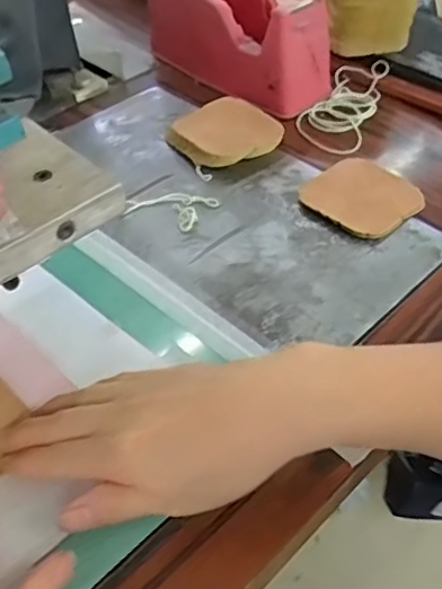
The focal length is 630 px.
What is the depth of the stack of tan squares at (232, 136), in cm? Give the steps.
Edges: (174, 148), (272, 116)
Actual span: about 9.0 cm
Span in the image = sqrt((272 - 174)^2 + (148 - 116)^2) = 103 px
Depth = focal length * actual span / span in the image = 630 * 9.0 / 103 = 55.0 cm
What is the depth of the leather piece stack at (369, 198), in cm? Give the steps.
Edges: (299, 192), (425, 204)
Actual span: about 10.1 cm
Span in the image = sqrt((425 - 299)^2 + (204 - 192)^2) = 127 px
Depth = focal length * actual span / span in the image = 630 * 10.1 / 127 = 50.1 cm
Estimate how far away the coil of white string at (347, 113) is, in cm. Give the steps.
Edges: (387, 62), (316, 147)
Actual span: about 10.5 cm
Span in the image = sqrt((387 - 316)^2 + (147 - 62)^2) = 111 px
Depth = focal length * actual span / span in the image = 630 * 10.5 / 111 = 59.6 cm
